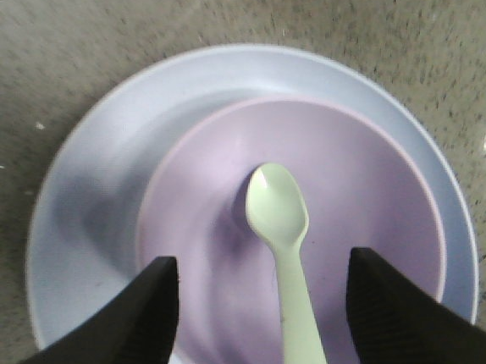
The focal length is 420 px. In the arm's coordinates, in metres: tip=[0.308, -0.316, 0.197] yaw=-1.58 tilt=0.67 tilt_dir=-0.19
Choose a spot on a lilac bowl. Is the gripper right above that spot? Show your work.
Lilac bowl: at (367, 194)
Spot straight below the gripper: (229, 288)
Offset right in the image ≈ 0.069 m
Offset up in the image ≈ 0.048 m
Image right, in the arm's axes = (cos(yaw), sin(yaw)) = (cos(-1.58), sin(-1.58)) = (-0.009, -1.000)
Image up, in the arm's axes = (-sin(yaw), cos(yaw)) = (1.000, -0.009)
Move = offset right · image right + offset up · image up = 0.069 · (-0.009, -1.000) + 0.048 · (1.000, -0.009) = (0.047, -0.069) m
Goal = tip + move = (0.308, -0.316) + (0.047, -0.069) = (0.355, -0.385) m
Distance to move = √(0.047² + (-0.069)²) = 0.083 m
Lined up (within 0.02 m)? 0.083 ≥ 0.02, so no
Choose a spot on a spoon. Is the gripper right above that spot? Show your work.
Spoon: at (277, 215)
Spot straight below the gripper: (229, 288)
Offset right in the image ≈ 0.023 m
Offset up in the image ≈ 0.036 m
Image right, in the arm's axes = (cos(yaw), sin(yaw)) = (cos(-1.58), sin(-1.58)) = (-0.009, -1.000)
Image up, in the arm's axes = (-sin(yaw), cos(yaw)) = (1.000, -0.009)
Move = offset right · image right + offset up · image up = 0.023 · (-0.009, -1.000) + 0.036 · (1.000, -0.009) = (0.036, -0.023) m
Goal = tip + move = (0.308, -0.316) + (0.036, -0.023) = (0.344, -0.339) m
Distance to move = √(0.036² + (-0.023)²) = 0.043 m
Lined up (within 0.02 m)? 0.043 ≥ 0.02, so no
